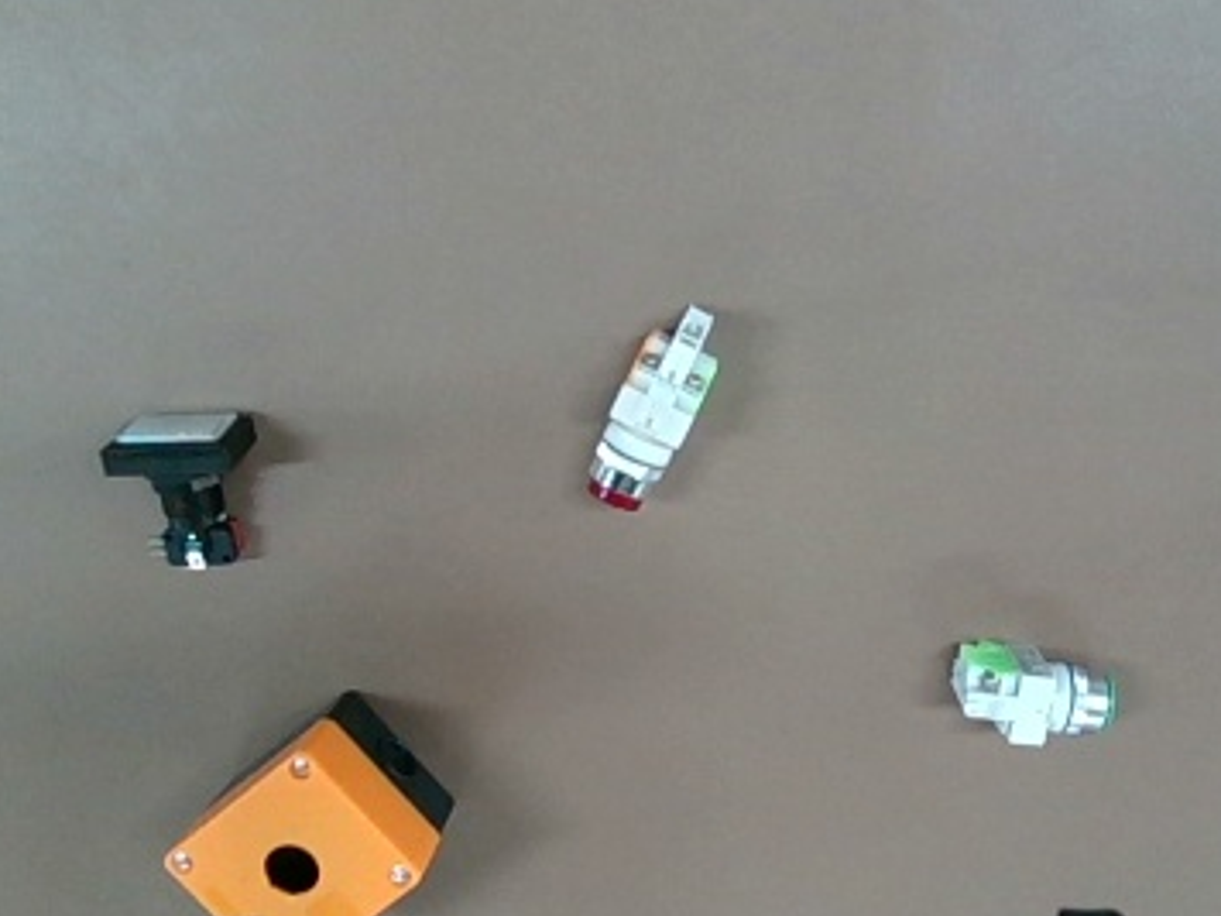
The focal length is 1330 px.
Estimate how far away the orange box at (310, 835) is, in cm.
52.0
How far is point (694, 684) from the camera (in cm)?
56.9
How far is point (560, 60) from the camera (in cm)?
51.3
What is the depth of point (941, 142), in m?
0.520
